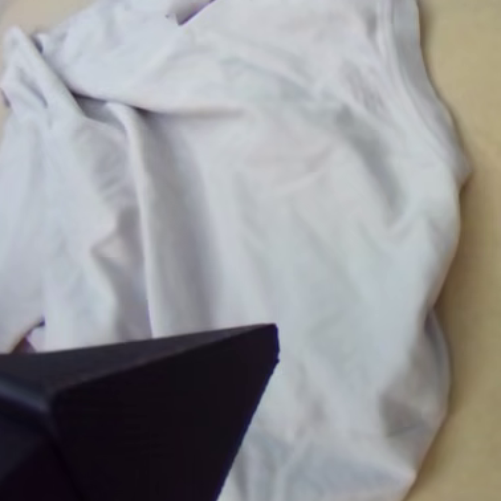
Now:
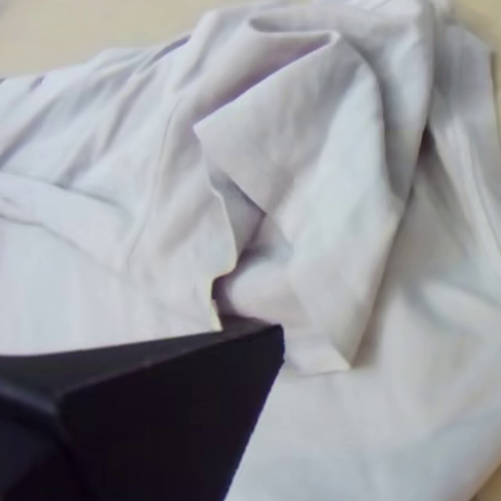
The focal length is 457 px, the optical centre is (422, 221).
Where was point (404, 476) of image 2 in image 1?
[343, 289]
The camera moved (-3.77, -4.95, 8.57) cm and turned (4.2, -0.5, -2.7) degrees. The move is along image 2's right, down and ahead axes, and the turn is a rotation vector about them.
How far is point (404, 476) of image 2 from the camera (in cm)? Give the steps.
In image 1: (343, 289)
Lens distortion: too large to triangulate
Estimated depth ≈ 16.6 cm
